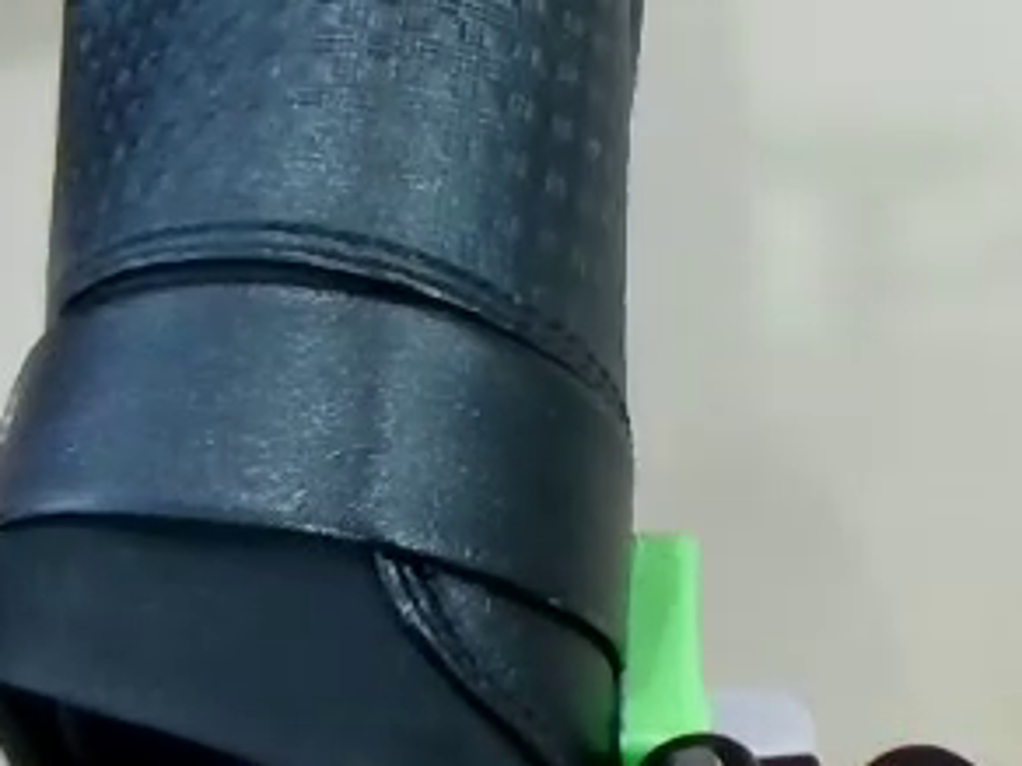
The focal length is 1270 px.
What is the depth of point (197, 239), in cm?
10.9
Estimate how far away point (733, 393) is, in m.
0.358
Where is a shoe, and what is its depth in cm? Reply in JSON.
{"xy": [306, 484], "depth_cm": 9.9}
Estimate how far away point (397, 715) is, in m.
0.095
